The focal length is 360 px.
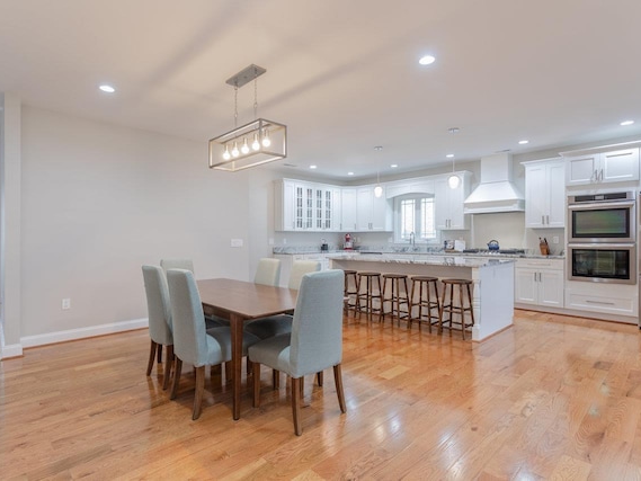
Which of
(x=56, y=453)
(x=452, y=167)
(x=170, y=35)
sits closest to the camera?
(x=56, y=453)

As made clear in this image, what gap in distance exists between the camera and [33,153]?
3.87 meters

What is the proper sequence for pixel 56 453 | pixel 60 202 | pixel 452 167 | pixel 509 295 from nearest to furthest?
pixel 56 453 < pixel 60 202 < pixel 509 295 < pixel 452 167

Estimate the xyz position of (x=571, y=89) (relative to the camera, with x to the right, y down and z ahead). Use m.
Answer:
(2.42, -1.45, 3.54)

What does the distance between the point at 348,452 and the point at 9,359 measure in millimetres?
3552

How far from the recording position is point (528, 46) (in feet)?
9.01

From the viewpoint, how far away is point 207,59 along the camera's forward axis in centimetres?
283

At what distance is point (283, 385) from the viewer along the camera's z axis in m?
2.97

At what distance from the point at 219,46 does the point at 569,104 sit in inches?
143

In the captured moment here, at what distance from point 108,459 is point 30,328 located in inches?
110

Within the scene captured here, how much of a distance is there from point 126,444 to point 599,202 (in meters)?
6.10

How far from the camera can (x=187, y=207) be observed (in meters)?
5.16

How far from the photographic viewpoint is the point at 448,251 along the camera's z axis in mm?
6845

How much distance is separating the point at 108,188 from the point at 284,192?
3.34m

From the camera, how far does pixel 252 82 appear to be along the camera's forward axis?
3291 mm

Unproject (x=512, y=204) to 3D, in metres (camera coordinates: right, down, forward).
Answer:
(3.13, -0.59, 5.99)

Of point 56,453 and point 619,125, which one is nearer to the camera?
point 56,453

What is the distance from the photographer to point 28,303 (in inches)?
152

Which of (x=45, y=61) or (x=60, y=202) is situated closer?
(x=45, y=61)

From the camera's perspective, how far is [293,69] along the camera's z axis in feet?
9.98

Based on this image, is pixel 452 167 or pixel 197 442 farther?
pixel 452 167

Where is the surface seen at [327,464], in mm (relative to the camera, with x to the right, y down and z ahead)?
(35, 1207, 1940)

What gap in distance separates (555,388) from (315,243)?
5.84 m
